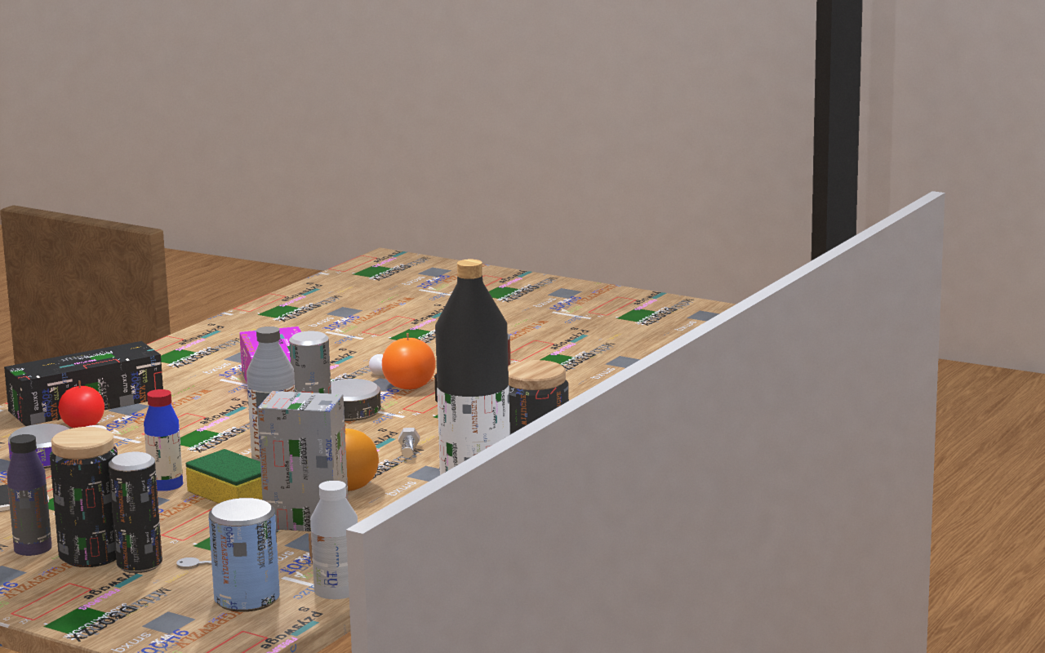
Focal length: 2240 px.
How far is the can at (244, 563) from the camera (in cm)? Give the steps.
Real span ≈ 12.4 cm
Endpoints: (240, 499), (248, 610)
Span in the image = √((248 - 240)² + (610 - 499)²) = 111 px
Depth = focal length · real span / span in the image = 2240 · 12.4 / 111 = 250.2 cm
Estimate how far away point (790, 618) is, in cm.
307.0
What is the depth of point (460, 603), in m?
2.319
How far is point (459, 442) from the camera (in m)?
2.727
